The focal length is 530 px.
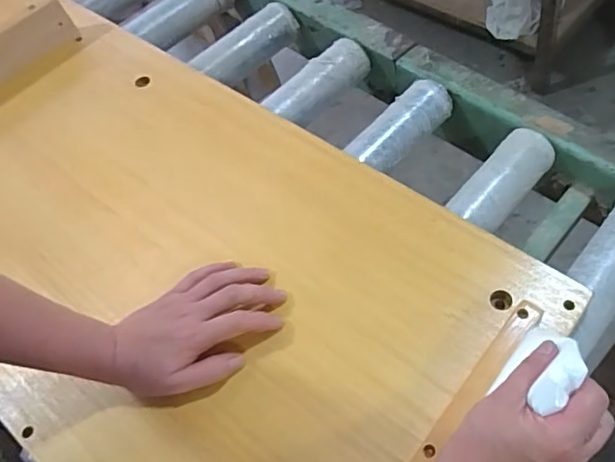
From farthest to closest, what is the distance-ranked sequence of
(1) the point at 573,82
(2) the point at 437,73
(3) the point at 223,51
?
(1) the point at 573,82, (3) the point at 223,51, (2) the point at 437,73

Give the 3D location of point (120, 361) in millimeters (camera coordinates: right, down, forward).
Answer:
(-147, 106, 466)

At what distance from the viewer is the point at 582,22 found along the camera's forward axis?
5.033 feet

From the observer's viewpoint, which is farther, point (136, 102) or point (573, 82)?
point (573, 82)

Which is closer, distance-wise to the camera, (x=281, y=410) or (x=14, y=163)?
(x=281, y=410)

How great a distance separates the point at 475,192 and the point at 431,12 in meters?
1.354

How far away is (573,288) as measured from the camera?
45.1 cm

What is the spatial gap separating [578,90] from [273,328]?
1.447 metres

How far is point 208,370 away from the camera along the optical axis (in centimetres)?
47.1

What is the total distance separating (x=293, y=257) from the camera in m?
0.538

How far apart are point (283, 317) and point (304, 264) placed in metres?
0.057

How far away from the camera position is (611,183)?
55.8 centimetres

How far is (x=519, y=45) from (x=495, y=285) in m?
1.285

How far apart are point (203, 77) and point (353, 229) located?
314mm

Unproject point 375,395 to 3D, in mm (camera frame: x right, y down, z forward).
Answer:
(60, 139, 447)

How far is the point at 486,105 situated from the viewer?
0.643m

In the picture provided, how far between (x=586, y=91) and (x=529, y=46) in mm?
238

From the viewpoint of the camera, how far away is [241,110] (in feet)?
2.185

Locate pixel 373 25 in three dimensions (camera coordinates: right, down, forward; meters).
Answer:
(0.097, -0.295, 0.757)

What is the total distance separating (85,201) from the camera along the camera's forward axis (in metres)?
0.649

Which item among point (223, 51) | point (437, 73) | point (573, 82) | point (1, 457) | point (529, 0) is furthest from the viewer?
point (573, 82)

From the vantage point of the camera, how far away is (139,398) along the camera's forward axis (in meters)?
0.490

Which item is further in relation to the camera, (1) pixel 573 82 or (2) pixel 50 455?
(1) pixel 573 82
